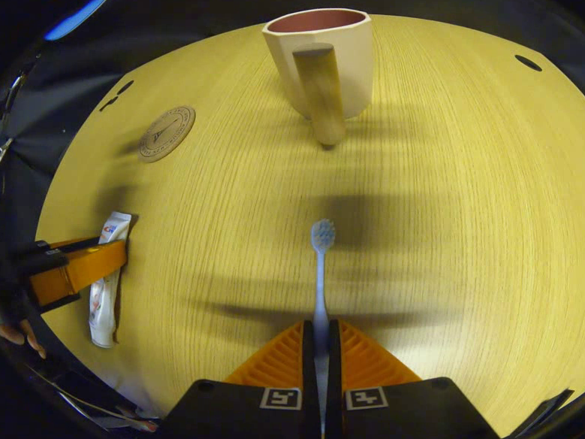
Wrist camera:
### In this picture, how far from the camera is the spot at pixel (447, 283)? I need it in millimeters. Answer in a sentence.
I'd say 144 millimetres.

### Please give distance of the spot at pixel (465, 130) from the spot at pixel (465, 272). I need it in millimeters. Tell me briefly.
Around 157 millimetres.

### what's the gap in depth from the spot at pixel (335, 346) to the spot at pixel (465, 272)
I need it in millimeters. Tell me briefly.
40 millimetres farther.

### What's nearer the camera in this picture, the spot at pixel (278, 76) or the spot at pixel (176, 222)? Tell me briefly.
Looks like the spot at pixel (176, 222).

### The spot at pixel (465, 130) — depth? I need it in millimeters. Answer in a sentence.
I'd estimate 180 millimetres.

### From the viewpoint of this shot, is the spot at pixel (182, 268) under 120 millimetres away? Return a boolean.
False

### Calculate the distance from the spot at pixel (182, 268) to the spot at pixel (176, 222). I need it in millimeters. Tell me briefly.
Around 51 millimetres.

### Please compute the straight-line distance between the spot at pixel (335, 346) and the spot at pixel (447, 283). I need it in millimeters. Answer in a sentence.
It's about 101 millimetres.

